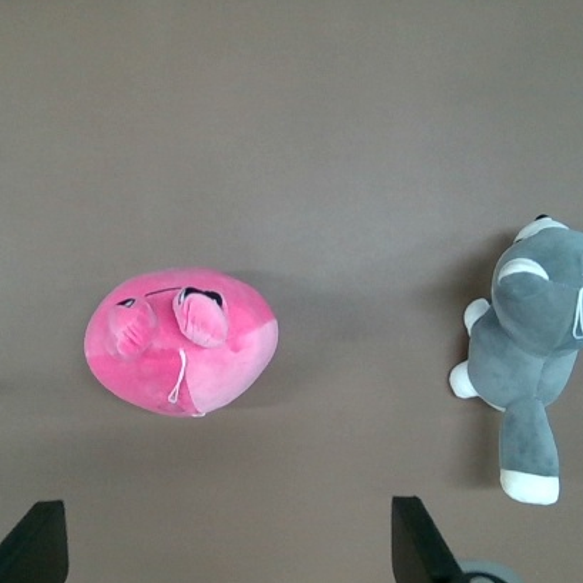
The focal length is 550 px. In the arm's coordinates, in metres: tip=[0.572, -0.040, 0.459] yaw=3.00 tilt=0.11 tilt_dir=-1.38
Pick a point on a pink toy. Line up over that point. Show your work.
Pink toy: at (178, 339)
Going straight down, the gripper lands at: (265, 362)
Offset right in the picture ≈ -0.071 m
Offset up in the picture ≈ 0.028 m
Picture right, in the arm's axes = (cos(yaw), sin(yaw)) = (cos(3.00), sin(3.00)) = (-0.990, 0.141)
Picture up, in the arm's axes = (-sin(yaw), cos(yaw)) = (-0.141, -0.990)
Move = offset right × picture right + offset up × picture up = -0.071 × (-0.990, 0.141) + 0.028 × (-0.141, -0.990) = (0.066, -0.038) m
New position = tip + move = (0.572, -0.040) + (0.066, -0.038) = (0.638, -0.078) m
Length of the move = √(0.066² + (-0.038)²) = 0.076 m
Lined up before moving (within 0.02 m)? 0.076 ≥ 0.02, so no
